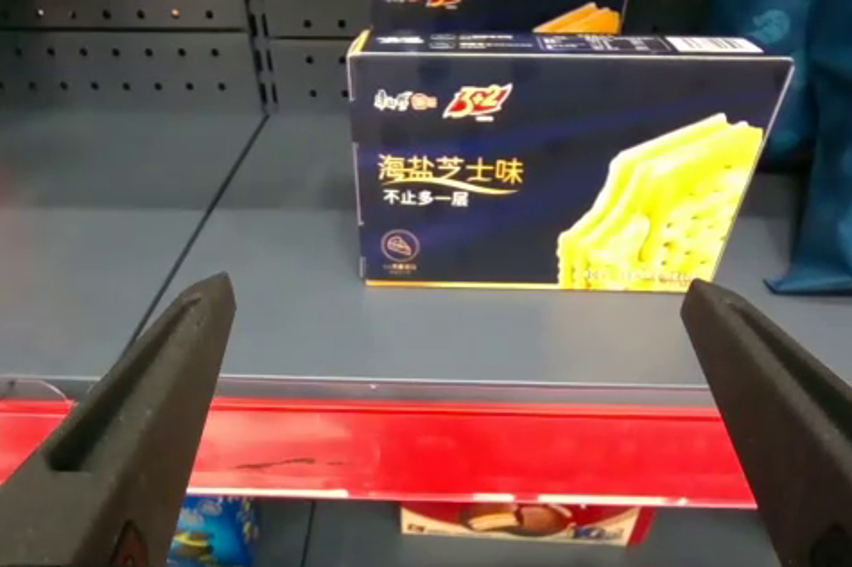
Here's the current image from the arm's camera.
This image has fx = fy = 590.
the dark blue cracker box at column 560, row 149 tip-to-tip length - 16 cm.
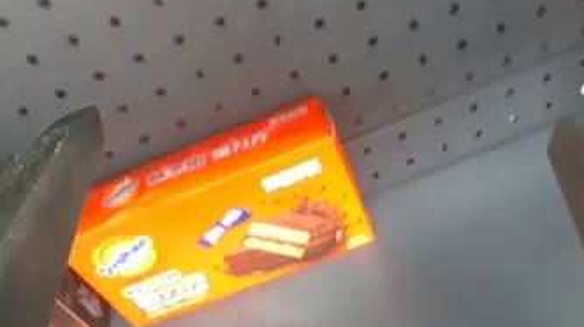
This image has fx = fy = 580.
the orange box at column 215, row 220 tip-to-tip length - 17 cm.
